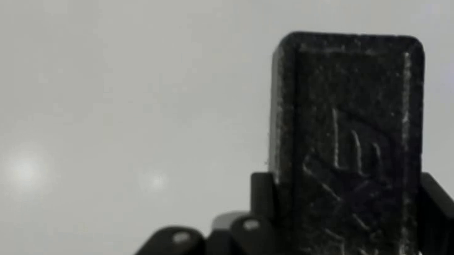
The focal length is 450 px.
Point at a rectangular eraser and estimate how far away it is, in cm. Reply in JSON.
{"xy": [351, 157], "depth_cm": 15.1}
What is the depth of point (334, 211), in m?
0.150
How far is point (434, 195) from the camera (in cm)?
14.4
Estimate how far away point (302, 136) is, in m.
0.151
